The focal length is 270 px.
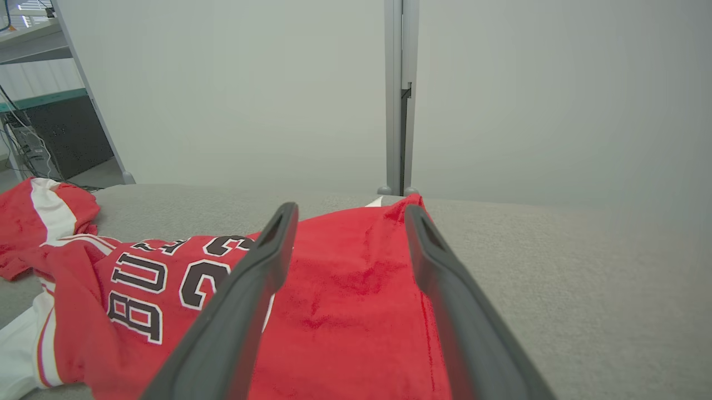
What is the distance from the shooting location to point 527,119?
1.853ft

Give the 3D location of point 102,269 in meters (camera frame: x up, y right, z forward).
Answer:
(-0.067, -0.233, 0.243)

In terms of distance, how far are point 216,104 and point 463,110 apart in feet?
2.118

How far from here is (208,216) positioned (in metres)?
0.392

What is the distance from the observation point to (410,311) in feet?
0.723

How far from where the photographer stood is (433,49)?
55.3 centimetres

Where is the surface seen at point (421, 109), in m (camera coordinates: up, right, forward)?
(0.201, 0.153, 0.614)

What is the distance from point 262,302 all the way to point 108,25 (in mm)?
1060

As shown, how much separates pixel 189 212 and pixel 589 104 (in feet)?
2.474

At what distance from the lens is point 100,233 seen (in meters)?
0.371

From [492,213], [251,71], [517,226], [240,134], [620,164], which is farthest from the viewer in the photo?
[240,134]

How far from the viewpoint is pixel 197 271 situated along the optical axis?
0.748 feet

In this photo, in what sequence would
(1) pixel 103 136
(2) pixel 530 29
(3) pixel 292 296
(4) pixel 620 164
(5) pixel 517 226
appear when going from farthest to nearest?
1. (1) pixel 103 136
2. (4) pixel 620 164
3. (2) pixel 530 29
4. (5) pixel 517 226
5. (3) pixel 292 296

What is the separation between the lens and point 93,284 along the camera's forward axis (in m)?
0.227

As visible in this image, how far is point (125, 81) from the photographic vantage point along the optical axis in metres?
0.796

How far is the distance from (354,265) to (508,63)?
0.528 m

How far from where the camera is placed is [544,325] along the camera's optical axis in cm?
20.7

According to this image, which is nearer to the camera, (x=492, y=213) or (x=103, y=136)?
(x=492, y=213)

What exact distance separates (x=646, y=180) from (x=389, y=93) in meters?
0.584

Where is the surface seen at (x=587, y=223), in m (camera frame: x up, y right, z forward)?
(-0.033, 0.294, 0.333)

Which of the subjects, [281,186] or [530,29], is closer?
[530,29]

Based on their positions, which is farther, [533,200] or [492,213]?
[533,200]

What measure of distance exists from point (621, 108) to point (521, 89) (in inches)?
7.57
